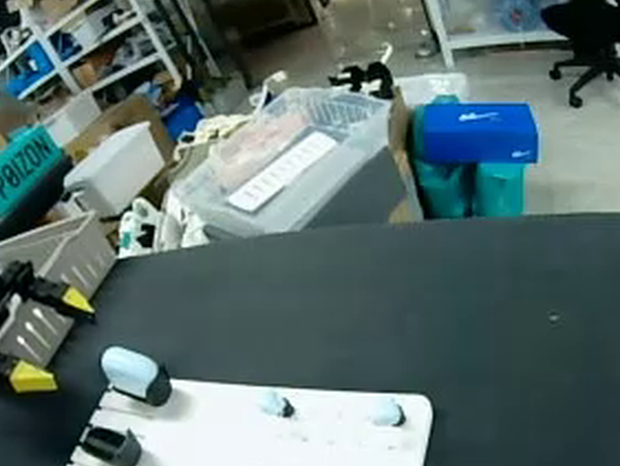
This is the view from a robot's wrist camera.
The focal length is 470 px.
> distance camera the spot at (268,462)
(Unit: metres) Just the number.
0.28
> Is the gap between the camera and the spot at (310,418) smaller than 0.1 m?
Nope
> Estimate depth: the spot at (20,126). (Unit: metres) Just the number.
3.15
> which one is more distant the spot at (298,3) or the spot at (38,109)
spot at (298,3)
> Compare the depth of the spot at (51,93) and the spot at (387,261). Which is farther?
spot at (51,93)
> Compute the norm of the vector from the spot at (20,126) to the spot at (38,109). (Unit: metres) Just the number.
0.40
